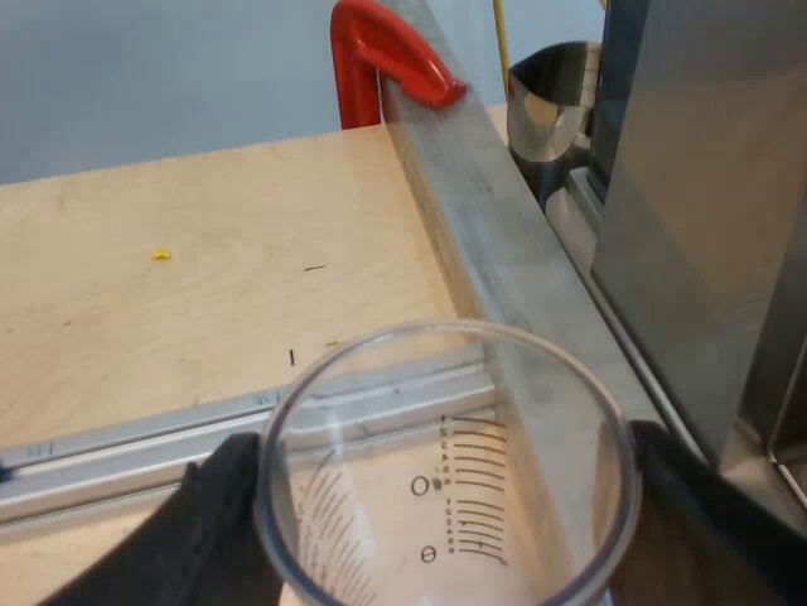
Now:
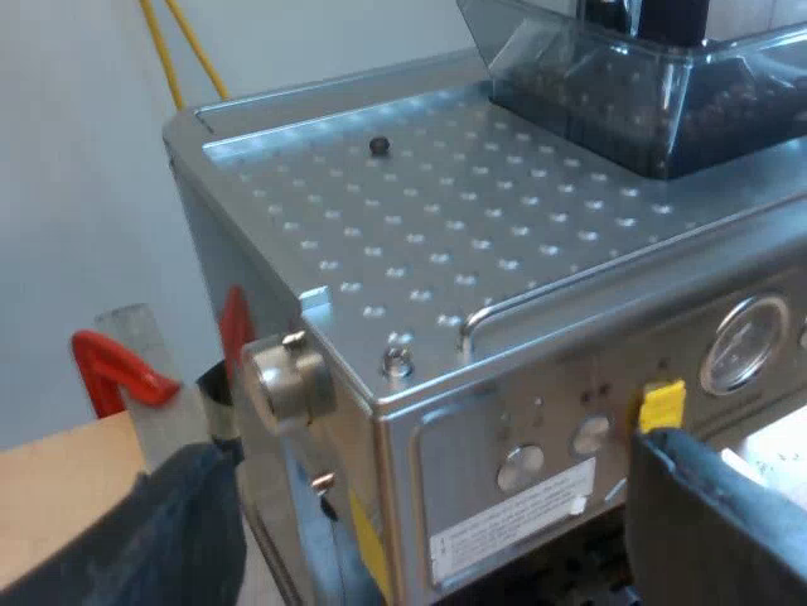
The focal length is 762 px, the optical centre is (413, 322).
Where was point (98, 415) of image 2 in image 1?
[345, 126]
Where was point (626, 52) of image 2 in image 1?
out of view
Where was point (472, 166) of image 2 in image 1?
out of view
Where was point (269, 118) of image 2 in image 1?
out of view
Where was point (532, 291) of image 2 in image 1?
out of view
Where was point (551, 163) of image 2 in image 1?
out of view
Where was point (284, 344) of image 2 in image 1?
out of view
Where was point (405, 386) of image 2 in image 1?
out of view
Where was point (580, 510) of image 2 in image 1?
out of view
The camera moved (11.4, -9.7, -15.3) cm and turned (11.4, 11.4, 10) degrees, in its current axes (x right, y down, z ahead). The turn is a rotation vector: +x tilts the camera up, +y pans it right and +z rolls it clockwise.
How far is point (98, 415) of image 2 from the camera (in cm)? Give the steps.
Match in image 1: (345, 126)
Lens distortion: small
With the camera's turn undone = (345, 126) rotated by (-11.4, -11.4, -10) degrees = (171, 305)
Parallax in y = 305 - 415 = -110 px
Pixels from centre = 305 - 322 = -17 px
Depth = (focal length * move down - pixels from centre * move ahead) / parallax = (762 * (-9.7) - (-17) * (-15.3)) / (-110) = (-7391.4 - 260.1) / (-110) = -7651.5 / (-110) = 69.6 cm
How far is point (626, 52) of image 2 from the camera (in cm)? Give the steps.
Match in image 1: out of view, so can't triangulate
Estimated depth ~ 30.9 cm
